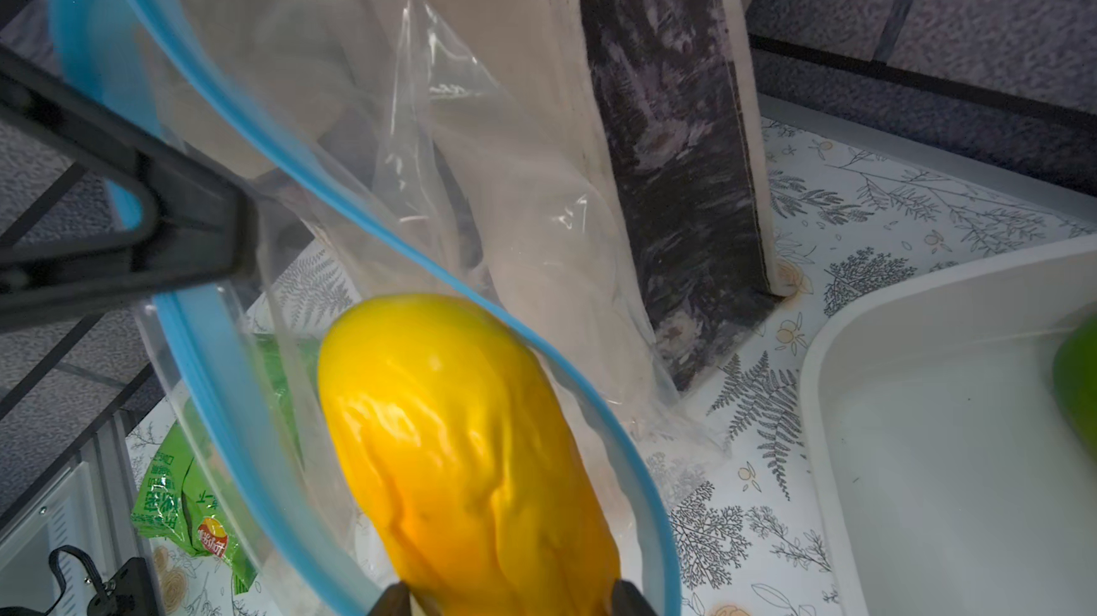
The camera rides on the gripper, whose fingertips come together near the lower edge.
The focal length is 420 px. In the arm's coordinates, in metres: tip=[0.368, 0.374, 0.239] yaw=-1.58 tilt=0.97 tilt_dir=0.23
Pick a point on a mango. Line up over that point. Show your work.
Mango: at (449, 430)
Going straight down, the gripper lands at: (506, 606)
Gap right in the image ≈ 0.001 m
Gap up in the image ≈ 0.028 m
Image right, in the arm's axes = (cos(yaw), sin(yaw)) = (cos(-1.58), sin(-1.58)) = (-0.009, -1.000)
Image up, in the arm's axes = (-sin(yaw), cos(yaw)) = (1.000, -0.009)
Move = gap right * image right + gap up * image up = 0.001 * (-0.009, -1.000) + 0.028 * (1.000, -0.009) = (0.028, -0.001) m
Target = tip + move = (0.368, 0.374) + (0.028, -0.001) = (0.396, 0.373) m
Length of the move = sqrt(0.028^2 + (-0.001)^2) = 0.028 m
Lined up already (within 0.02 m)? 0.028 >= 0.02, so no
